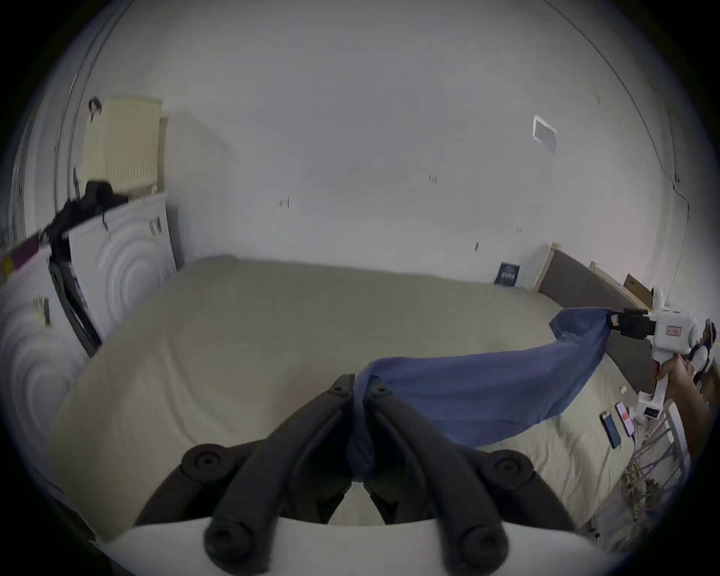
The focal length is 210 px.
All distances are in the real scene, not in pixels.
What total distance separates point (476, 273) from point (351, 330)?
2.919ft

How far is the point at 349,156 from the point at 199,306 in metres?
0.81

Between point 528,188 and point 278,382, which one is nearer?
point 278,382

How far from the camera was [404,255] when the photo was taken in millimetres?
1026

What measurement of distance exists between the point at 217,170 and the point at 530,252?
70.84 inches

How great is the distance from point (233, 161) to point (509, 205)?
1.40 metres

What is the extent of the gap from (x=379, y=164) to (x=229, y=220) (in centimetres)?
74.5

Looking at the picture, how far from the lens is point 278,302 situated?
652 mm

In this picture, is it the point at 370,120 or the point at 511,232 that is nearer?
the point at 370,120

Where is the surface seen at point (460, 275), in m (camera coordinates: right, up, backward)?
(0.562, 0.074, -1.108)

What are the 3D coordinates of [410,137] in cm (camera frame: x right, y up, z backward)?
(21.7, 65.5, -75.0)

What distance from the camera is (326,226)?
0.93 metres

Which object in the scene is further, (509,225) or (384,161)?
(509,225)

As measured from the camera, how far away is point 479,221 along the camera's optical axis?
3.141 feet

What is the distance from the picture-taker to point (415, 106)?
676mm

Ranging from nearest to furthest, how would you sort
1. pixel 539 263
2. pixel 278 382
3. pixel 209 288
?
pixel 278 382, pixel 209 288, pixel 539 263

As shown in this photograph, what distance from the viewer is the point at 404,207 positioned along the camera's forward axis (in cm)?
91.0

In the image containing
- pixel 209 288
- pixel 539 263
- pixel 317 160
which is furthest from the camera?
pixel 539 263

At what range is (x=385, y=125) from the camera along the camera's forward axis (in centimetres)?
72.4

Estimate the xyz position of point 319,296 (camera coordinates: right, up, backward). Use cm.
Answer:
(-14.2, -2.6, -72.7)

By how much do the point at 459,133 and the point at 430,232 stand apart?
513 mm

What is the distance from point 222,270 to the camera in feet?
2.59

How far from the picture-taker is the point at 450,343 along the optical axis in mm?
587
